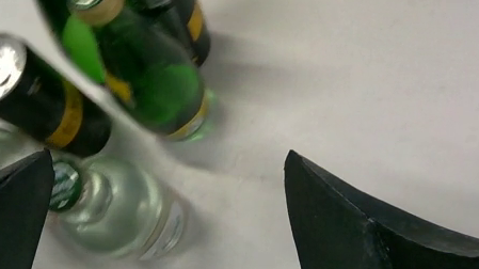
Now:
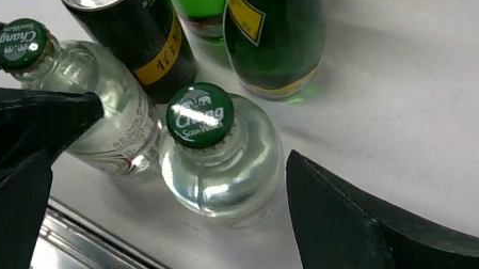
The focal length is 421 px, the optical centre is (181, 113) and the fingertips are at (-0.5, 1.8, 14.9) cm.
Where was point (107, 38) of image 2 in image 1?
[13, 119]
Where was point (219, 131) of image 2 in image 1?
[73, 196]
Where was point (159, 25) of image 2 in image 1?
[54, 101]
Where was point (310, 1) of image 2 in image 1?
[165, 64]
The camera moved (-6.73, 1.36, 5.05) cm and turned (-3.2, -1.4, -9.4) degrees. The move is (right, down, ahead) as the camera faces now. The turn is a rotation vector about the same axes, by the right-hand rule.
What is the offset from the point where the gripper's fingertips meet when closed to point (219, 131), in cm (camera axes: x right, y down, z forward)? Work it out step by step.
In image 1: (73, 196)
Lens distortion: small
Without the rotation = (73, 196) rotated by (3.2, 1.4, 9.4) degrees = (75, 154)
Disparity in x = 75 - 219 = -144 px
Pixels from centre = 75 - 181 = -106 px
Depth = (focal length × move right - pixels from centre × move ahead) / disparity = (421 × (-6.73) - (-106) × 5.05) / (-144) = (-2833.33 - (-535.3)) / (-144) = -2298.03 / (-144) = 16.0 cm
Right of the camera = (x - centre x) × depth / focal length = (219 - 181) × 16.0 / 421 = 1.4 cm
Down from the camera = (y - centre y) × depth / focal length = (131 - 113) × 16.0 / 421 = 0.7 cm
From the fingertips = (right, down, depth) - fingertips = (1.4, 0.7, 16.0) - (-0.5, 1.8, 14.9) = (1.9, -1.1, 1.1) cm
Between the fingers? no
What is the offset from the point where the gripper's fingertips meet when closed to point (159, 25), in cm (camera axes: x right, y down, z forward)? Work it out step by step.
In image 1: (54, 101)
Lens distortion: small
Without the rotation = (54, 101) rotated by (3.2, 1.4, 9.4) degrees = (70, 58)
Disparity in x = 70 - 159 = -89 px
Pixels from centre = 70 - 181 = -111 px
Depth = (focal length × move right - pixels from centre × move ahead) / disparity = (421 × (-6.73) - (-111) × 5.05) / (-89) = (-2833.33 - (-560.55)) / (-89) = -2272.78 / (-89) = 25.5 cm
Right of the camera = (x - centre x) × depth / focal length = (159 - 181) × 25.5 / 421 = -1.3 cm
Down from the camera = (y - centre y) × depth / focal length = (25 - 113) × 25.5 / 421 = -5.3 cm
From the fingertips = (right, down, depth) - fingertips = (-1.3, -5.3, 25.5) - (-0.5, 1.8, 14.9) = (-0.8, -7.1, 10.6) cm
Between the fingers? no
